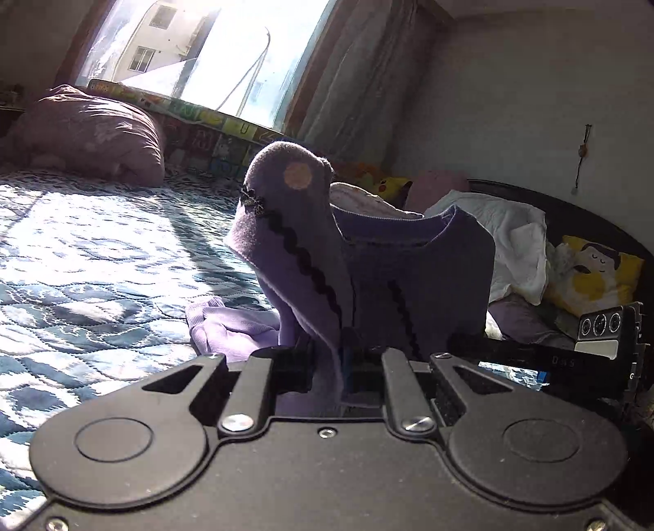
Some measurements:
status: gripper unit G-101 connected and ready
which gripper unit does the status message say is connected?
G-101
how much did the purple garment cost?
can't tell from the photo
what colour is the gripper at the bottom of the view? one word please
black
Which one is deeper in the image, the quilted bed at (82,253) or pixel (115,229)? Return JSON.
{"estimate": "pixel (115,229)"}
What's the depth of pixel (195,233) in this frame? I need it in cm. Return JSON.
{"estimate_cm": 67.1}
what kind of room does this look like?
it looks like a bedroom, with a bed next to a sunny window.
